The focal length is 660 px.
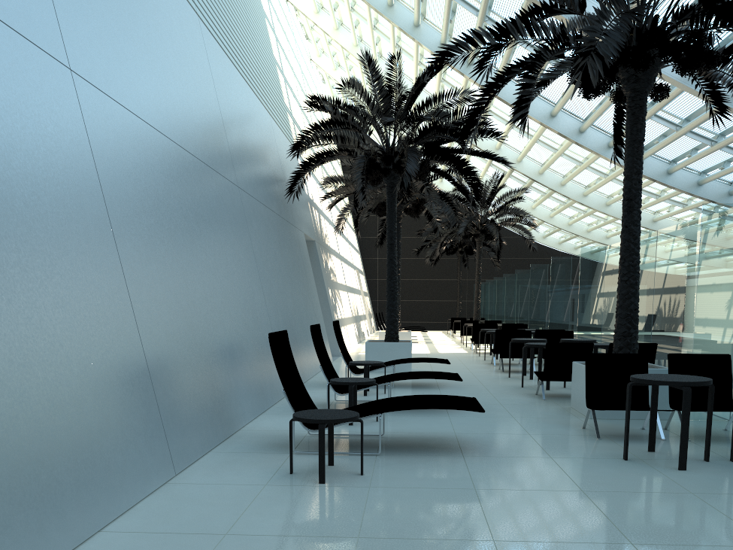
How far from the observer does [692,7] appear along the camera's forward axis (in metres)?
9.39

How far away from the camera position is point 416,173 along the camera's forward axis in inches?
568

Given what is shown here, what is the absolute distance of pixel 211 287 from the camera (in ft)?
25.1

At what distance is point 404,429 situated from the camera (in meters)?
7.37

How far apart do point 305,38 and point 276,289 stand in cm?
2451

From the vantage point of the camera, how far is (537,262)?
3876 centimetres

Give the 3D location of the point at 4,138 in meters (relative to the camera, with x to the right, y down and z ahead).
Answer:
(-2.19, -0.81, 4.20)

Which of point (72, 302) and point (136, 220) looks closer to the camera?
point (72, 302)

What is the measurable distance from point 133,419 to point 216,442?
1.75 metres

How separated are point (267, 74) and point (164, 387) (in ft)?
41.5

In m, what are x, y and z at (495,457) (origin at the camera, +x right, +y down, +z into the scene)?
(1.21, 1.69, 5.96)

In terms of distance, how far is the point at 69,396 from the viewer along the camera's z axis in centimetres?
403

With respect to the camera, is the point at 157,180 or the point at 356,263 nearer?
the point at 157,180

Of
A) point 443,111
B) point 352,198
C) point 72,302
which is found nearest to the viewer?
point 72,302

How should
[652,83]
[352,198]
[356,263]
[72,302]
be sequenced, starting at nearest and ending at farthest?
1. [72,302]
2. [652,83]
3. [356,263]
4. [352,198]

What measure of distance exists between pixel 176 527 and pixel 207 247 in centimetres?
443

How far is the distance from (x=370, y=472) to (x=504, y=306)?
20.4 m

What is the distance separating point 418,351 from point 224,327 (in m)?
13.3

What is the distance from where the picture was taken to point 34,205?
4307 millimetres

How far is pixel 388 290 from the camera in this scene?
574 inches

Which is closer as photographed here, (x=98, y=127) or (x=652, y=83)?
(x=98, y=127)

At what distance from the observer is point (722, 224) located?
810 centimetres

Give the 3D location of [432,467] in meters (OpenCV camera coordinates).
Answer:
(0.58, 1.67, 5.55)
